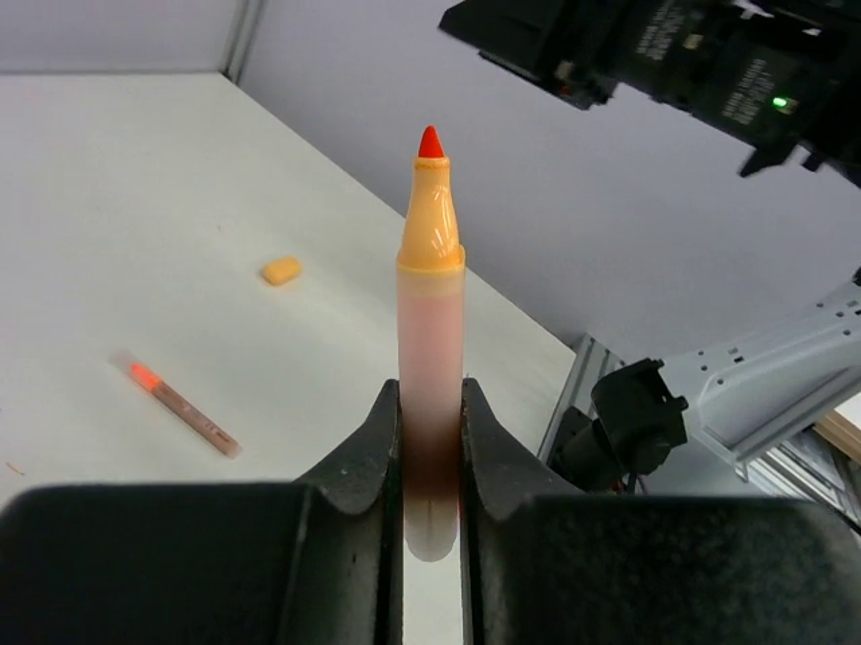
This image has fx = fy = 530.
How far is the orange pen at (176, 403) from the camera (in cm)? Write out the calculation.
Actual size ≈ 10.5 cm
Opposite edges: (131, 365), (236, 453)
Apparent size = √((236 − 131)² + (453 − 365)²) = 137 px
Depth = focal length × actual size / apparent size = 530 × 10.5 / 137 = 40.6 cm
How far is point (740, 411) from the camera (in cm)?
77.8
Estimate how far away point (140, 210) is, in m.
0.52
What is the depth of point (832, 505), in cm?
84.1
